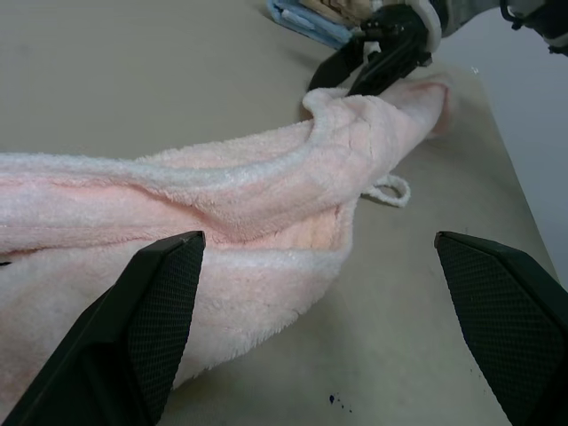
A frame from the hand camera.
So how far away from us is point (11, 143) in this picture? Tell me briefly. Roughly 172 mm from the viewpoint.
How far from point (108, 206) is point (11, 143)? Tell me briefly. Straight line: 83 mm.
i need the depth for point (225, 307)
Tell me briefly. It's about 136 mm away.
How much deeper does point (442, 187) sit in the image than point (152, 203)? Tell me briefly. Around 122 mm, I think.
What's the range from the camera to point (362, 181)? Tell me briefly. Depth: 206 mm.
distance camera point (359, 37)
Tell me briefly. It's about 311 mm away.
